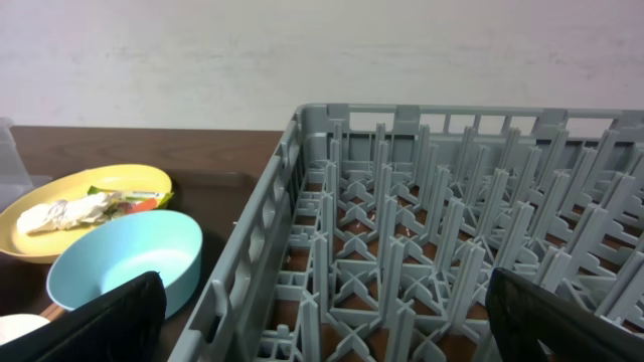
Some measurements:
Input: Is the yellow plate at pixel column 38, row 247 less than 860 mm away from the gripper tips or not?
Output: Yep.
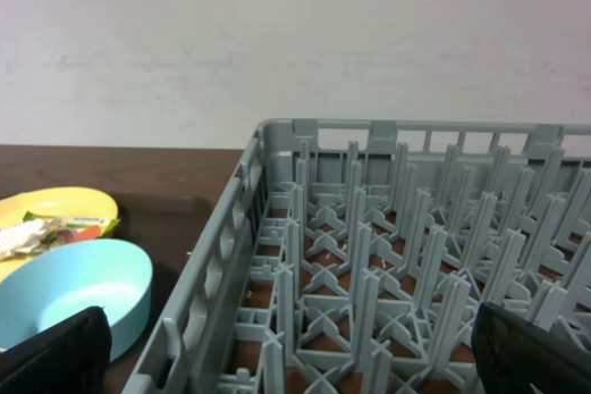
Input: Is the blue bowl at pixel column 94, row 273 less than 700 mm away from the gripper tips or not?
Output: Yep.
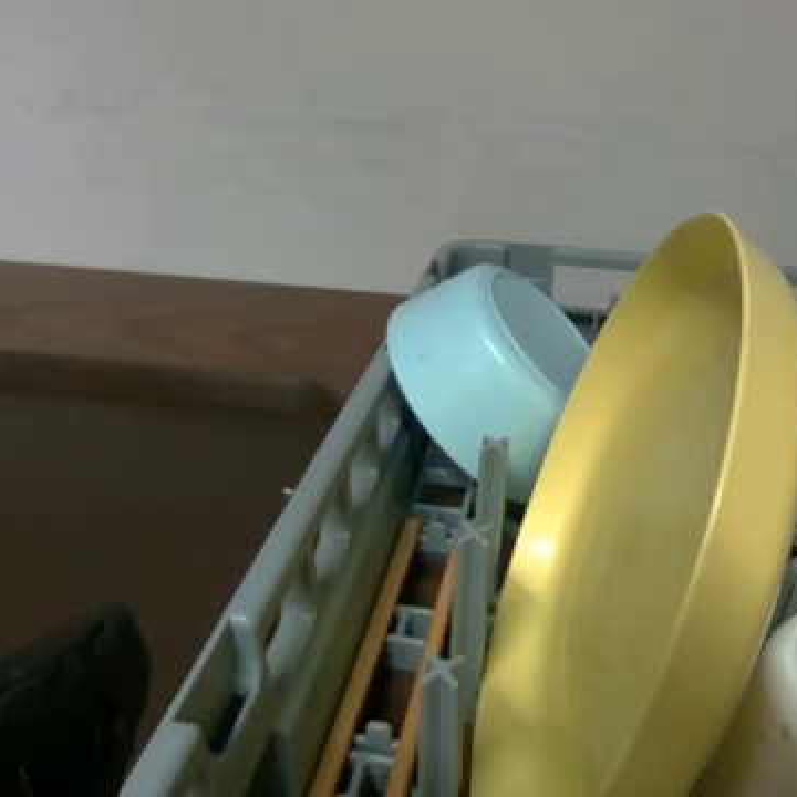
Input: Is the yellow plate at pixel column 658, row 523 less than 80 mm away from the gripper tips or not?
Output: Nope.
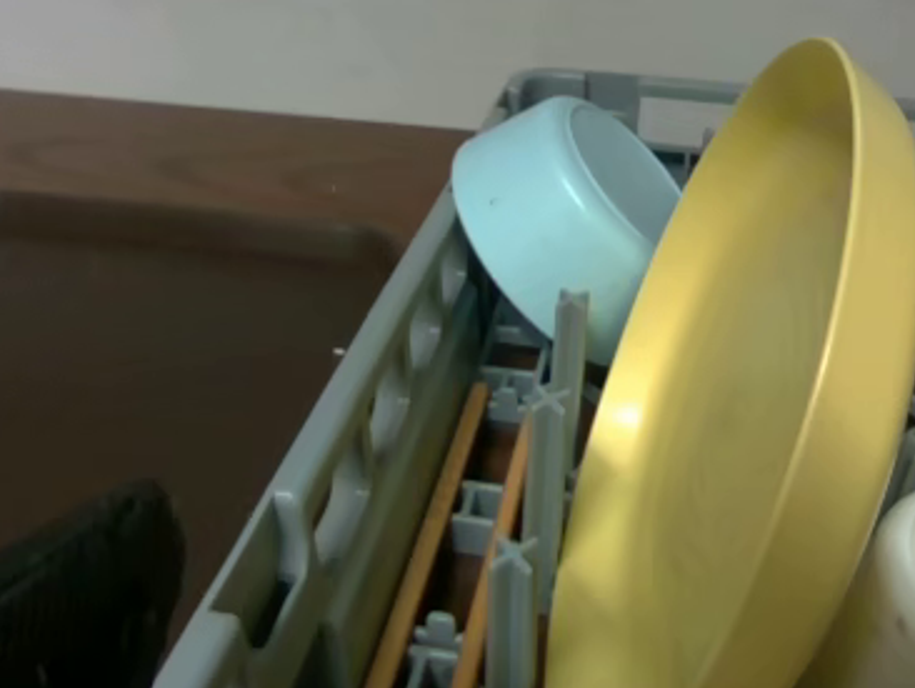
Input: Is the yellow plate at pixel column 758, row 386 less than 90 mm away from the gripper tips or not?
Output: Nope.
